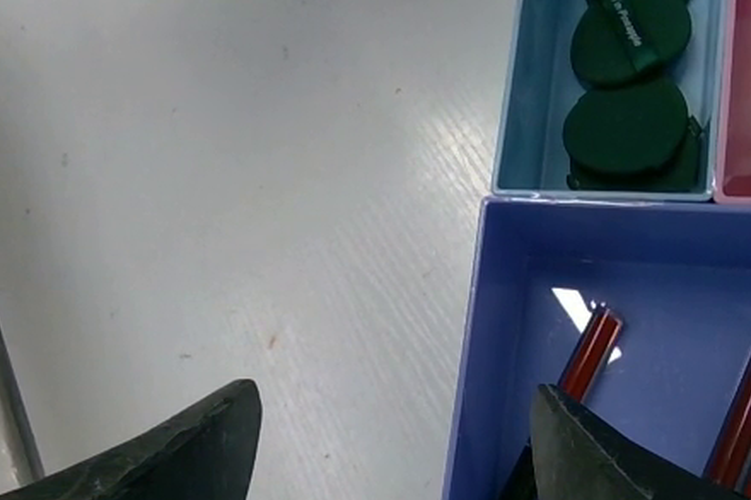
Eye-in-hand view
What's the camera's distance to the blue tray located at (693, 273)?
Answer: ~27.5 cm.
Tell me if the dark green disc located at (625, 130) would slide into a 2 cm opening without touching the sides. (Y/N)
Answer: N.
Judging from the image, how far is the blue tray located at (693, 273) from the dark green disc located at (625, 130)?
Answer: ~6.6 cm.
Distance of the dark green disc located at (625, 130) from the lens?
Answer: ~28.1 cm.
